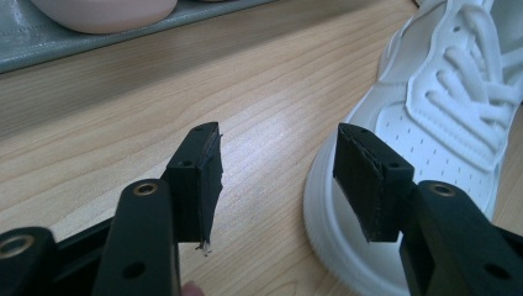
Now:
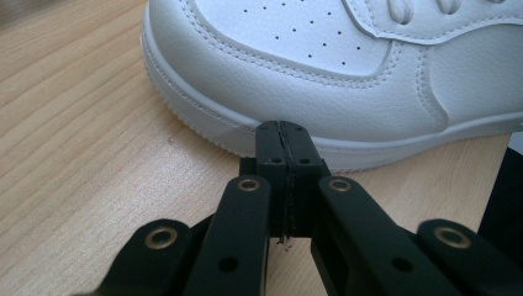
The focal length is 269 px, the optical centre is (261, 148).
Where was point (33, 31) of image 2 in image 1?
[213, 72]
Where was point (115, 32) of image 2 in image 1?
[261, 82]
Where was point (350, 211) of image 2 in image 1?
on the gripper
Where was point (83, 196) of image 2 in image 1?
[241, 190]
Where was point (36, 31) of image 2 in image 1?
[214, 73]
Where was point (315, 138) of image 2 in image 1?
hidden
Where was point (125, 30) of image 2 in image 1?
[267, 82]
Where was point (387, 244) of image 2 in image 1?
on the gripper
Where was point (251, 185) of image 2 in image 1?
on the gripper
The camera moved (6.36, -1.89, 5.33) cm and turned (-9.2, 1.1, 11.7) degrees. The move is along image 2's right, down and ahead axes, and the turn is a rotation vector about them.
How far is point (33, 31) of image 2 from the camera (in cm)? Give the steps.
Same point in image 1: (213, 72)
Lens distortion: small
With the camera's turn undone = (213, 72) rotated by (9.2, -1.1, -11.7) degrees = (185, 36)
Parallax in x = 185 − 33 = 152 px
Pixels from centre = 185 − 261 = -76 px
Depth = (focal length × move right − pixels from centre × move ahead) / parallax = (269 × 6.36 − (-76) × 5.33) / 152 = (1710.84 − (-405.08)) / 152 = 2115.92 / 152 = 13.9 cm
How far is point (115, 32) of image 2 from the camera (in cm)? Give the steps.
Same point in image 1: (261, 82)
Lens distortion: small
With the camera's turn undone = (261, 82) rotated by (9.2, -1.1, -11.7) degrees = (237, 36)
Parallax in x = 237 − 115 = 122 px
Pixels from centre = 237 − 261 = -24 px
Depth = (focal length × move right − pixels from centre × move ahead) / parallax = (269 × 6.36 − (-24) × 5.33) / 122 = (1710.84 − (-127.92)) / 122 = 1838.76 / 122 = 15.1 cm
